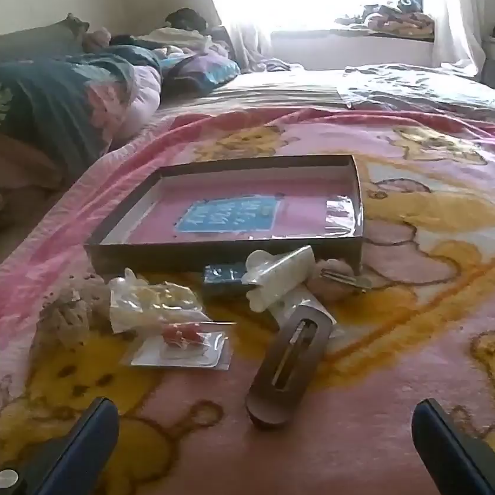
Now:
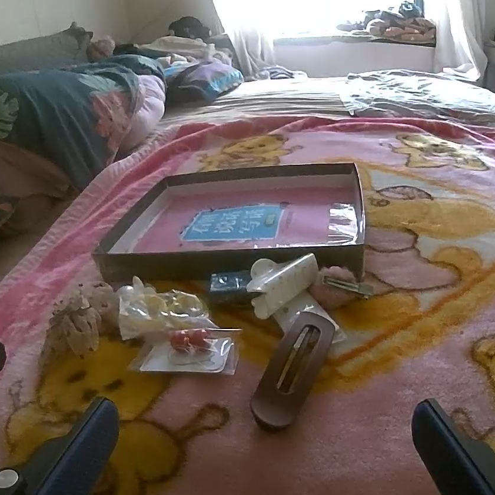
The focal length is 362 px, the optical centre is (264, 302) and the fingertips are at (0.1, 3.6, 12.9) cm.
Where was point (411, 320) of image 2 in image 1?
[410, 315]
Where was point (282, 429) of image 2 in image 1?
[277, 428]
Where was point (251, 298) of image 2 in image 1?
[246, 291]
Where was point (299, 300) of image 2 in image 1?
[296, 293]
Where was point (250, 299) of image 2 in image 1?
[245, 292]
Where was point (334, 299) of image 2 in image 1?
[331, 292]
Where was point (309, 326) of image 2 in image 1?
[306, 321]
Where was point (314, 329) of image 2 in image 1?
[310, 323]
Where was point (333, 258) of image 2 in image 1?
[330, 251]
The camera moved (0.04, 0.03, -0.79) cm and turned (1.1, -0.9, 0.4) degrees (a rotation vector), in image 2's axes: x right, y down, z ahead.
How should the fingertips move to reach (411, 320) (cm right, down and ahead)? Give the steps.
Same point in image 1: (410, 315)
Lens distortion: small
With the camera's turn undone = (410, 315) rotated by (-1.1, 0.9, -0.4) degrees = (417, 321)
Disparity in x = 417 - 411 = 6 px, too small to triangulate
Depth by eye: about 28.8 cm
Right of the camera: about 12.4 cm
Down from the camera: about 1.5 cm
Offset = (right, down, depth) - fingertips = (12.4, 1.5, 28.8) - (0.1, 3.6, 12.9) = (12.3, -2.1, 15.9) cm
If I closed now, would that point be between the fingertips? no
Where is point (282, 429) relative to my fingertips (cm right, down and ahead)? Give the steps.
Same point in image 1: (277, 428)
Lens distortion: small
With the camera's turn undone = (277, 428) rotated by (-1.1, 0.9, -0.4) degrees = (284, 436)
Disparity in y = 436 - 429 = 7 px, too small to triangulate
Depth by eye: about 22.5 cm
Right of the camera: about 1.1 cm
Down from the camera: about 8.3 cm
Offset = (right, down, depth) - fingertips = (1.1, 8.3, 22.5) - (0.1, 3.6, 12.9) = (1.0, 4.7, 9.6) cm
If I closed now, would that point be between the fingertips? no
